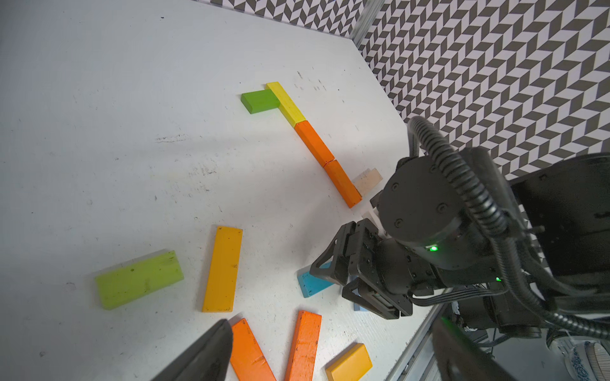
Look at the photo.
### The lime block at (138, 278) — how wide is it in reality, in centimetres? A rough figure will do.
3 centimetres

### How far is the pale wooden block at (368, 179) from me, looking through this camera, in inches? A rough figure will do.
18 inches

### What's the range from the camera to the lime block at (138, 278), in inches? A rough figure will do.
8 inches

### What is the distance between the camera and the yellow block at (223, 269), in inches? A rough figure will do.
10 inches

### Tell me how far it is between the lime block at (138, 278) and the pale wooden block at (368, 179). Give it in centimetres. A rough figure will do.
39 centimetres

